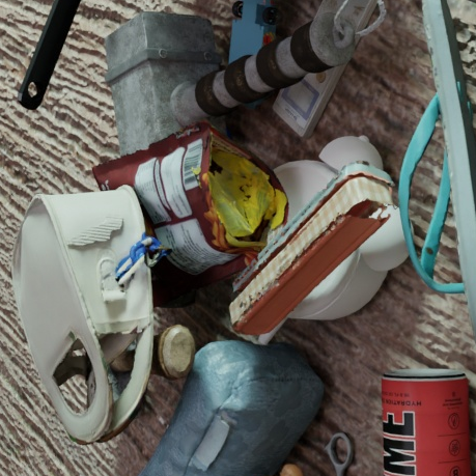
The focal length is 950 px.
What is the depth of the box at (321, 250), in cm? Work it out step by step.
Endpoints: (231, 326), (386, 173)
Actual size ≈ 15.3 cm
Size in the image = √((386 − 231)² + (326 − 173)²) = 218 px
Distance from the camera = focal length × actual size ÷ size in the image = 950 × 15.3 ÷ 218 = 66.7 cm
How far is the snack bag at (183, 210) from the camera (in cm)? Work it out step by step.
Endpoints: (92, 170), (284, 222)
Actual size ≈ 16.2 cm
Size in the image = √((284 − 92)² + (222 − 170)²) = 199 px
Distance from the camera = focal length × actual size ÷ size in the image = 950 × 16.2 ÷ 199 = 77.3 cm
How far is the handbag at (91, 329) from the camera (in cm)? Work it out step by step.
Endpoints: (70, 194), (94, 442)
Actual size ≈ 20.8 cm
Size in the image = √((94 − 70)² + (442 − 194)²) = 249 px
Distance from the camera = focal length × actual size ÷ size in the image = 950 × 20.8 ÷ 249 = 79.4 cm
